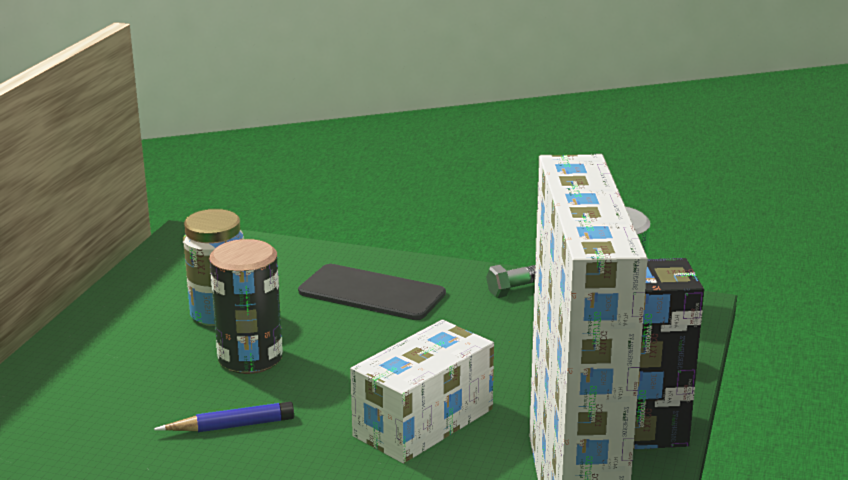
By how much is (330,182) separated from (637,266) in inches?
99.44

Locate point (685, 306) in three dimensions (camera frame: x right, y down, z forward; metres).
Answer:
(0.226, 0.058, 1.152)

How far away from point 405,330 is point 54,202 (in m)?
0.419

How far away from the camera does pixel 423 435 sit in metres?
1.202

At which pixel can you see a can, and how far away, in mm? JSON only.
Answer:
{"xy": [246, 305], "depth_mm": 1298}

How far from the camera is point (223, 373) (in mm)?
1336

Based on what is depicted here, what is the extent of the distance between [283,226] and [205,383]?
1.875 meters

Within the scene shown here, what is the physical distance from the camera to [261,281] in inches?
50.94

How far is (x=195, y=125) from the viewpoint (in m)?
3.743

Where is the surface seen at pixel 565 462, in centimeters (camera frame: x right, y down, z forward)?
(10.7, 16.8, 100.6)

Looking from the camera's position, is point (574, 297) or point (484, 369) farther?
point (484, 369)

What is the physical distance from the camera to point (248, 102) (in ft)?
12.342

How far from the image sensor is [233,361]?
1.327 metres

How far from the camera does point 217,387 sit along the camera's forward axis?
1.312 meters

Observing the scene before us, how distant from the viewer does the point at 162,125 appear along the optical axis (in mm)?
3715

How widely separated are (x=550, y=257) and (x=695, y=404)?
0.313m

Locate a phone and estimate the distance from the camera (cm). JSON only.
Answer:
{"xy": [372, 291], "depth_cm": 147.9}

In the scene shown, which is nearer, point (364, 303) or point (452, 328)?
point (452, 328)

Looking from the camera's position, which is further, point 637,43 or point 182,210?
point 637,43
